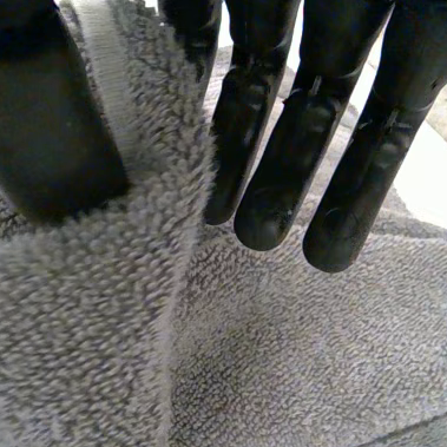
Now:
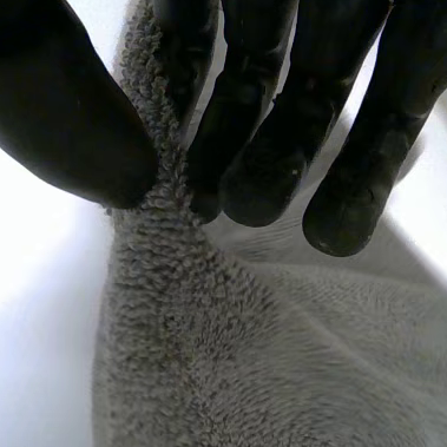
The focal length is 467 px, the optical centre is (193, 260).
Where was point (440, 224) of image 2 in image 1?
[411, 173]
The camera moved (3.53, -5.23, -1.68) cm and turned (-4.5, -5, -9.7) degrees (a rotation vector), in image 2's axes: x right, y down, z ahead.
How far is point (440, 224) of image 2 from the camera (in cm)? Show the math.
Match in image 1: (411, 173)
Lens distortion: small
Corrected for the turn = (411, 173) rotated by (4.5, 5, 9.7) degrees = (482, 174)
Parallax in y = 174 − 224 = -50 px
Pixels from centre = 174 − 260 = -86 px
Depth = (focal length × move down − pixels from centre × move ahead) ÷ parallax = (467 × (-5.23) − (-86) × (-1.68)) ÷ (-50) = (-2442.41 − 144.48) ÷ (-50) = -2586.89 ÷ (-50) = 51.7 cm
